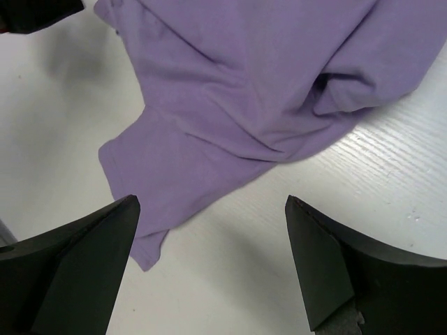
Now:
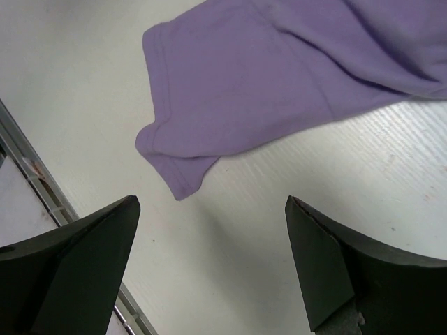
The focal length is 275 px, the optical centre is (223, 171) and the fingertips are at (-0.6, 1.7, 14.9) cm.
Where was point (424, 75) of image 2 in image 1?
[275, 149]
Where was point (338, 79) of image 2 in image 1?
[228, 160]
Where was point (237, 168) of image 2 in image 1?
[182, 236]
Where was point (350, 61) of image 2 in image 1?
[230, 147]
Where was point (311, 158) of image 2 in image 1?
[231, 218]
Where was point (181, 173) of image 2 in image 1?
[143, 249]
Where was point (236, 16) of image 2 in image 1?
[157, 128]
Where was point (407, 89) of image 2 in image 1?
[271, 159]
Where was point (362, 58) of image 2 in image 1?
[239, 143]
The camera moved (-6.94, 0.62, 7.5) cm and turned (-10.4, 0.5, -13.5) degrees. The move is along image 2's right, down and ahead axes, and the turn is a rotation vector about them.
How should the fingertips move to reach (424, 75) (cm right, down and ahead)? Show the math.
Match in image 1: (275, 149)
Lens distortion: small
Without the rotation = (275, 149) rotated by (10.4, -0.5, 13.5) degrees = (284, 111)
Parallax in x = 284 - 424 = -140 px
Pixels from centre = 284 - 223 = 61 px
Depth = (focal length * move right - pixels from centre * move ahead) / parallax = (275 * (-6.94) - 61 * 7.5) / (-140) = (-1908.5 - 457.5) / (-140) = -2366 / (-140) = 16.9 cm
Right of the camera ≈ 12.5 cm
Down from the camera ≈ -6.0 cm
From the fingertips = (right, down, depth) - fingertips = (12.5, -6.0, 16.9) - (-0.6, 1.7, 14.9) = (13.1, -7.7, 2.0) cm
Between the fingers? no
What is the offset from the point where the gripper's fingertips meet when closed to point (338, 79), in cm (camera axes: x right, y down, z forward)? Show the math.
Match in image 1: (228, 160)
Lens distortion: small
Without the rotation = (228, 160) rotated by (10.4, -0.5, 13.5) degrees = (234, 111)
Parallax in x = 234 - 338 = -104 px
Pixels from centre = 234 - 223 = 11 px
Depth = (focal length * move right - pixels from centre * move ahead) / parallax = (275 * (-6.94) - 11 * 7.5) / (-104) = (-1908.5 - 82.5) / (-104) = -1991 / (-104) = 19.1 cm
Right of the camera ≈ 8.1 cm
Down from the camera ≈ -6.5 cm
From the fingertips = (right, down, depth) - fingertips = (8.1, -6.5, 19.1) - (-0.6, 1.7, 14.9) = (8.7, -8.2, 4.2) cm
Between the fingers? no
